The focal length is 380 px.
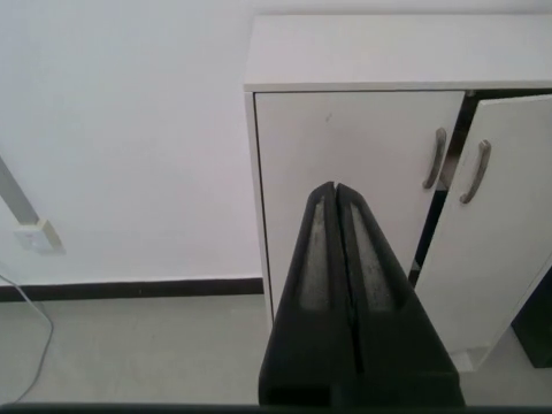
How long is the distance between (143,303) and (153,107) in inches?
22.72

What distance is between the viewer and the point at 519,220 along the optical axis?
0.52 m

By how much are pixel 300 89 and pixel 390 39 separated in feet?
0.60

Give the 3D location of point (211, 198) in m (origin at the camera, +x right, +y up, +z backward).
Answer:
(-0.137, 0.018, -0.823)

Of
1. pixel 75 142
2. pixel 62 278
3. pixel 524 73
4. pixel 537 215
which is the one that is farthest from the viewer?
pixel 62 278

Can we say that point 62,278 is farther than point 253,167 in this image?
Yes

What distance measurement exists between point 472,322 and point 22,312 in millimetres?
1103

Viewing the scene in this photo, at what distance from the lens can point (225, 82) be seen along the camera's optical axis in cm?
65.1

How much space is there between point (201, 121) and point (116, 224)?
1.131ft

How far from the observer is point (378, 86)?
38.0 cm

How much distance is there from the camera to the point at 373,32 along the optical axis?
0.50m

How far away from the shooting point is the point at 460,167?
45.5cm

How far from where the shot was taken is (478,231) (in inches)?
20.91

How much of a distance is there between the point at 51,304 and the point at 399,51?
1065mm

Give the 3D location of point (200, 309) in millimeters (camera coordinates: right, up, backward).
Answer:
(-198, -274, -1017)

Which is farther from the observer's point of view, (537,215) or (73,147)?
(73,147)

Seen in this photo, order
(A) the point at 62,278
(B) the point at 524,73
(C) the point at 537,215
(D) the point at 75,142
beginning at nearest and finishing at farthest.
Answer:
(B) the point at 524,73 < (C) the point at 537,215 < (D) the point at 75,142 < (A) the point at 62,278

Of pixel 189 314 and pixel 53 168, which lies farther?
pixel 189 314

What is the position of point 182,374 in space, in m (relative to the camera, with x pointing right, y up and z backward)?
(-0.219, -0.394, -0.900)

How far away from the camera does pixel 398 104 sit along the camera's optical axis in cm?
39.4

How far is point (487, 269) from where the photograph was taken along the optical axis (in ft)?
1.94

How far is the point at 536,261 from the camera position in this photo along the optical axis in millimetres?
579

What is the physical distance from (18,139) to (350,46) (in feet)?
2.07
